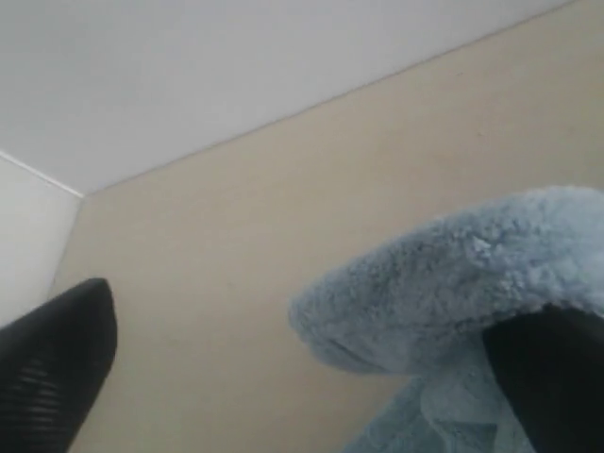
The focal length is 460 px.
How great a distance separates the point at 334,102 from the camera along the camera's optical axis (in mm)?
407

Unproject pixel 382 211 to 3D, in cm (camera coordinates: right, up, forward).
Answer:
(5.7, -0.4, 32.3)

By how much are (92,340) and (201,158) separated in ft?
1.265

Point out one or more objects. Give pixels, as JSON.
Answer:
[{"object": "fluffy towel", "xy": [453, 273]}]

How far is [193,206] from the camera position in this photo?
44.7cm

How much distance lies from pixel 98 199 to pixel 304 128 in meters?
0.291

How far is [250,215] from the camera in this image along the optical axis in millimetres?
396

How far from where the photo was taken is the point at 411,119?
34.8 centimetres

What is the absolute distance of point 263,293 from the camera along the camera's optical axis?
346mm

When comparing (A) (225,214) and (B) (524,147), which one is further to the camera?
(A) (225,214)

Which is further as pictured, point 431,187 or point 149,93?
point 149,93

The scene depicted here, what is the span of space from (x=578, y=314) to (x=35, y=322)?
0.350 ft

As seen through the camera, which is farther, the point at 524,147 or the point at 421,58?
the point at 421,58

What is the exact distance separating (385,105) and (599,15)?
0.489 feet

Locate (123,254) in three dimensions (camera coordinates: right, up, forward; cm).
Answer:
(-18.0, -5.0, 47.4)

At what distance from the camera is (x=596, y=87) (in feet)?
0.920

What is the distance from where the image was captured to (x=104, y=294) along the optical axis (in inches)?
4.44

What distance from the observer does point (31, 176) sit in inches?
20.81
